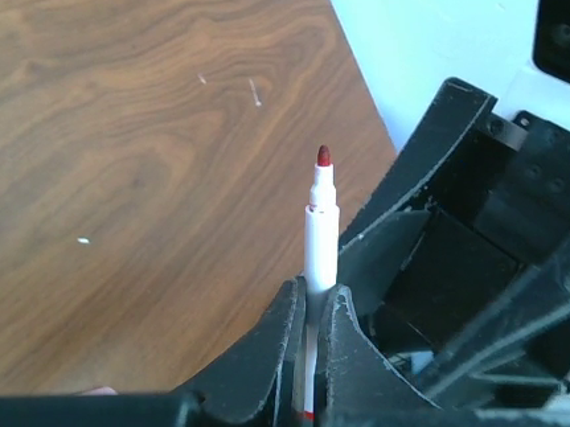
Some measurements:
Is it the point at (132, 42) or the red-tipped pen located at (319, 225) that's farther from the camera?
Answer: The point at (132, 42)
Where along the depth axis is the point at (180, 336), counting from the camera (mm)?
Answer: Approx. 339 millimeters
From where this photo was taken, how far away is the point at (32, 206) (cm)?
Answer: Approx. 28.2 centimeters
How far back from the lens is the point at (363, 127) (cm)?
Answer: Approx. 61.3 centimeters
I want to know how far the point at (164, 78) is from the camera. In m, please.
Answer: Approx. 0.375 meters
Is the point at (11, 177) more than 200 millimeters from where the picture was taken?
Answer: Yes
